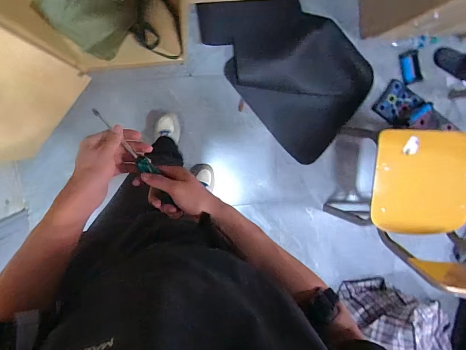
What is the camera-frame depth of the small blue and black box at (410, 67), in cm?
137.9
